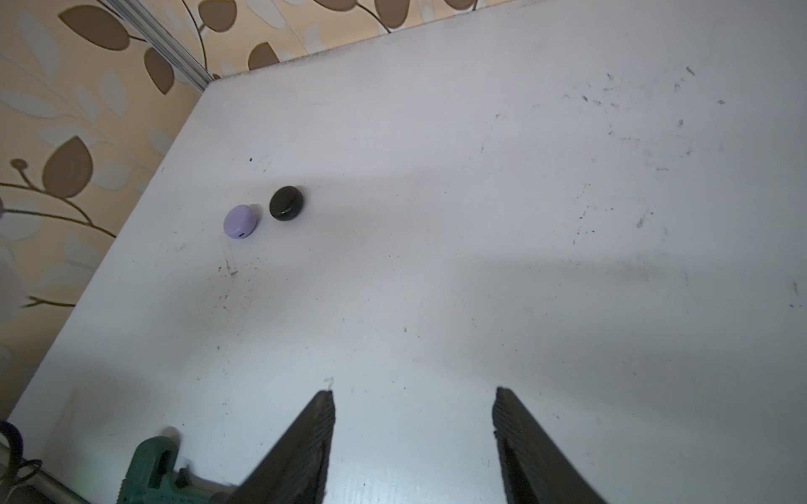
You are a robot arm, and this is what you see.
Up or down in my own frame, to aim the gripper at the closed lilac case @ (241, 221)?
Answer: down
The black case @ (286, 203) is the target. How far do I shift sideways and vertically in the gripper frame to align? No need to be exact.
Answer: left 17 cm, then down 4 cm
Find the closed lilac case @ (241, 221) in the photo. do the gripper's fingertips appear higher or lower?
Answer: lower
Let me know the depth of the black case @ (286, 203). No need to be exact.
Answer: 39 cm
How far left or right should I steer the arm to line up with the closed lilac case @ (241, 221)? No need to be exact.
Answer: left 24 cm
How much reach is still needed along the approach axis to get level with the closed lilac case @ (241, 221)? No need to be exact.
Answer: 32 cm
